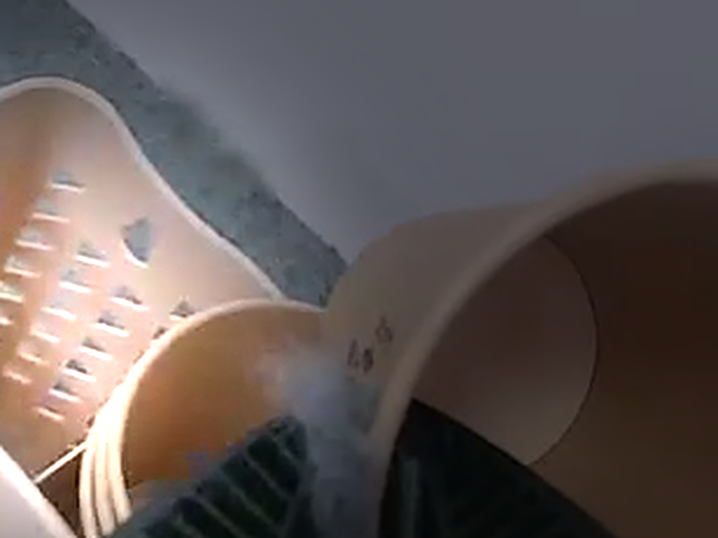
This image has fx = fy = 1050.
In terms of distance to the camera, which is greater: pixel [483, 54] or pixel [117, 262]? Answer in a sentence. Pixel [483, 54], it's more distant.
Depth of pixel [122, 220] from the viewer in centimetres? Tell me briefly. Looks like 27.5 cm.
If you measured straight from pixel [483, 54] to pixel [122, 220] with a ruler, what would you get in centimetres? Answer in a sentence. It comes to 17.0 cm.
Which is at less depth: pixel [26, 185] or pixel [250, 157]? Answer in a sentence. Pretty sure it's pixel [26, 185].
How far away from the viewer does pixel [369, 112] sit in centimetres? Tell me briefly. 42.9 cm or so.
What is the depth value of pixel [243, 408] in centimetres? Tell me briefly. Somewhere near 26.4 cm.
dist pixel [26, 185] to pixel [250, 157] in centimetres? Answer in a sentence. They're about 19.4 cm apart.
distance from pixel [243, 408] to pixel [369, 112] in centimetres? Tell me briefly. Roughly 19.5 cm.
